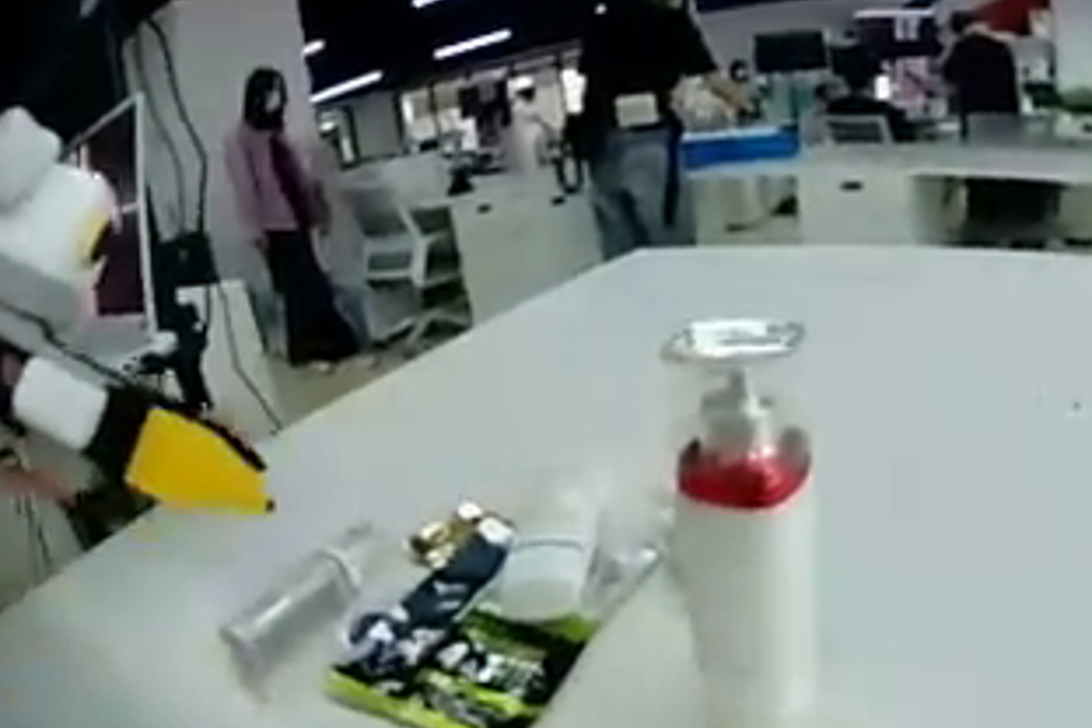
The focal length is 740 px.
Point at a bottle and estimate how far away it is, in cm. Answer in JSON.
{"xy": [747, 565], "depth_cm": 22.6}
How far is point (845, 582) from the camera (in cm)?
36.1
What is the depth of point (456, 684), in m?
0.33
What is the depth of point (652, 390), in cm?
63.9
